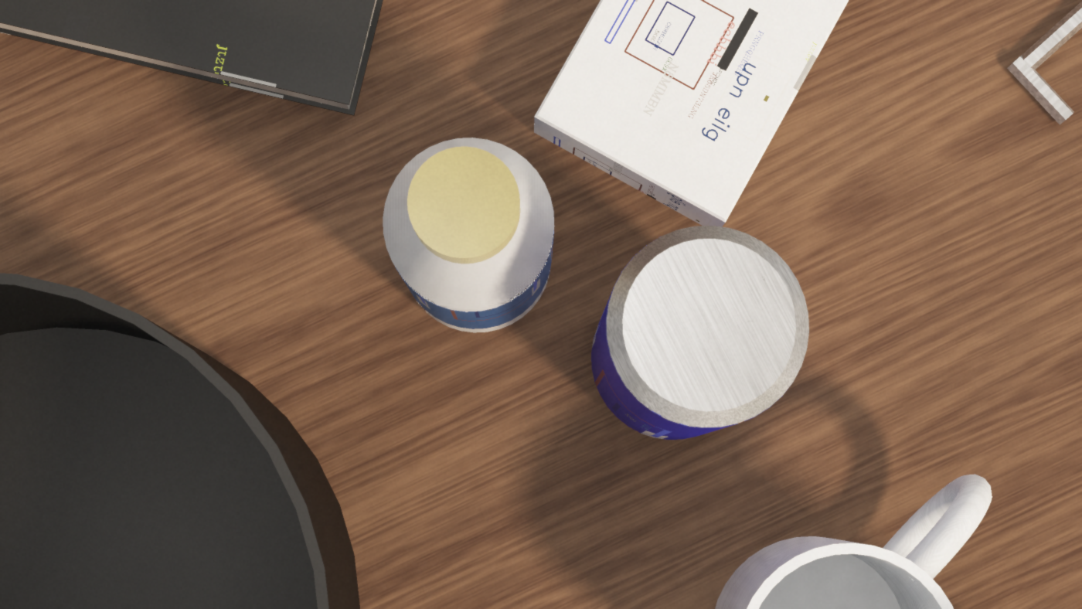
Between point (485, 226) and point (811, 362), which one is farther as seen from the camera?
point (811, 362)

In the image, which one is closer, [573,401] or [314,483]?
[314,483]

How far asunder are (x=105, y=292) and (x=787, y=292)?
247mm

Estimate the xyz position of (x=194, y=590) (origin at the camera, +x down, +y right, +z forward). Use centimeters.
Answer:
(9.3, -11.2, 60.7)

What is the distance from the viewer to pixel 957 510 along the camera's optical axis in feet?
1.81

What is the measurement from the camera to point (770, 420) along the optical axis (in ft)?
2.02

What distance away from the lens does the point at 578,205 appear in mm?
624

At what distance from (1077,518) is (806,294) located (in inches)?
4.51

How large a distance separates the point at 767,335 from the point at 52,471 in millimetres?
255

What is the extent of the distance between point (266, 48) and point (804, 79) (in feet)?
0.57

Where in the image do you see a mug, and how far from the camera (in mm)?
(863, 573), 608 mm

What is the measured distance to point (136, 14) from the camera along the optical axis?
610 mm

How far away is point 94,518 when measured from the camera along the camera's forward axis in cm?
60.9

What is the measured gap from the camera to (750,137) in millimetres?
597

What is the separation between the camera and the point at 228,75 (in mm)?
608

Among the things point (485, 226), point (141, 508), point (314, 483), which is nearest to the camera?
point (485, 226)

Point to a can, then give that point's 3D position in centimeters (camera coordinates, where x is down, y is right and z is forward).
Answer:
(699, 334), at (0.8, 4.1, 48.5)

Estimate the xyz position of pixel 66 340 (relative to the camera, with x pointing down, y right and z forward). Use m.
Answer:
(0.012, -0.155, 0.614)

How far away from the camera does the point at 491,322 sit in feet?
1.93
